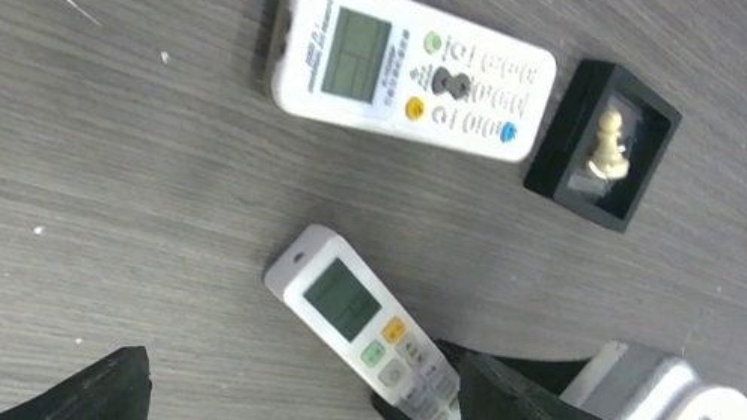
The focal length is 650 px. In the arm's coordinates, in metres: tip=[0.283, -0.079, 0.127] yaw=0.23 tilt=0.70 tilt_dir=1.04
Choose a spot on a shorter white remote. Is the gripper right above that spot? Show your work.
Shorter white remote: at (320, 279)
Going straight down, the gripper lands at: (149, 229)
Error right in the picture: about 0.062 m
Error up in the picture: about -0.026 m
Picture right, in the arm's axes = (cos(yaw), sin(yaw)) = (cos(0.23), sin(0.23)) = (0.974, 0.228)
Picture up, in the arm's axes = (-sin(yaw), cos(yaw)) = (-0.228, 0.974)
Move = error right * picture right + error up * picture up = 0.062 * (0.974, 0.228) + (-0.026) * (-0.228, 0.974) = (0.066, -0.011) m
Target = tip + move = (0.283, -0.079) + (0.066, -0.011) = (0.349, -0.090) m
Length of the move = sqrt(0.066^2 + (-0.011)^2) = 0.067 m
Lined up (within 0.02 m)? 0.067 >= 0.02, so no
